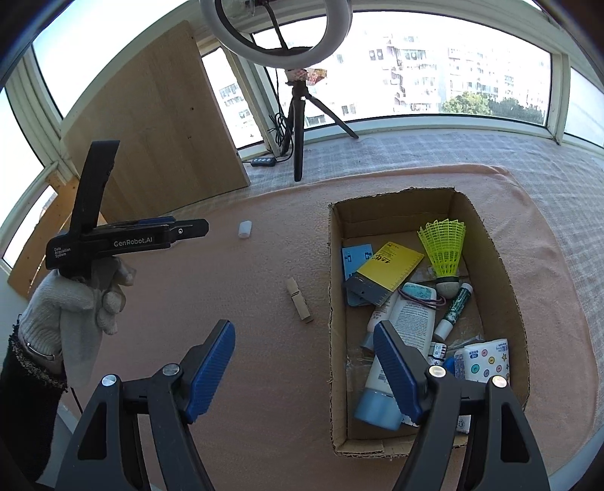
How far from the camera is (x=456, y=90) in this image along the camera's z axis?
370 mm

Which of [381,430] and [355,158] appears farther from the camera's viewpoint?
[355,158]

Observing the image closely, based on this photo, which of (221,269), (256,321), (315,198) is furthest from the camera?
(315,198)

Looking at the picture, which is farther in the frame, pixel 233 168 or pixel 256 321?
pixel 233 168

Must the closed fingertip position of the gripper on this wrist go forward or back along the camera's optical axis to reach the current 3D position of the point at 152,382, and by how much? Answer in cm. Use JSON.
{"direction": "back", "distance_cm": 6.9}

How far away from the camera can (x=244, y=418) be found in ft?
0.697

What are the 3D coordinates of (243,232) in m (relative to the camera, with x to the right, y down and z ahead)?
(-0.097, -0.048, 0.371)

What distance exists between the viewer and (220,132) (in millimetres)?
391

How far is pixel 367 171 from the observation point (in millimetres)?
392

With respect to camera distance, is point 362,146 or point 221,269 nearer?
point 221,269

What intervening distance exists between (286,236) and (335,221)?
102 millimetres

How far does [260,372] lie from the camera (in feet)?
0.792

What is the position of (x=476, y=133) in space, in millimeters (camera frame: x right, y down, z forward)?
(433, -320, 396)

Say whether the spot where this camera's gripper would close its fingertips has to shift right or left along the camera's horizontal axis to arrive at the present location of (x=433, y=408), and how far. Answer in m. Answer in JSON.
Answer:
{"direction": "right", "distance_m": 0.038}

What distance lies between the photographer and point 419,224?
0.277m

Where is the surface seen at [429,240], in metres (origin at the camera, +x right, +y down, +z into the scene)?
(0.138, -0.023, 0.227)

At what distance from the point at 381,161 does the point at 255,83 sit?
313 millimetres

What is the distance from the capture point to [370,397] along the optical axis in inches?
6.59

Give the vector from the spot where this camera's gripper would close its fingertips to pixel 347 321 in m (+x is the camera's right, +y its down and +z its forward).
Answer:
(0.047, 0.029, 0.116)

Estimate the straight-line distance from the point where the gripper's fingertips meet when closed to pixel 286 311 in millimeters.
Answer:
153

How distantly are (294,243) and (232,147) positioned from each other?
0.251m

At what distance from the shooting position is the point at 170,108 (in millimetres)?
346

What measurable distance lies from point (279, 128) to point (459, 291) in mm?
455

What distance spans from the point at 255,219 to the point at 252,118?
0.290 m

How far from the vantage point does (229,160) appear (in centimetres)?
43.4

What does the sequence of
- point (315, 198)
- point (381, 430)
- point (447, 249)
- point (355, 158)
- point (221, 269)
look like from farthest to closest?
point (355, 158) > point (315, 198) > point (221, 269) > point (447, 249) > point (381, 430)

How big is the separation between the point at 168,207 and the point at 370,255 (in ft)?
1.703
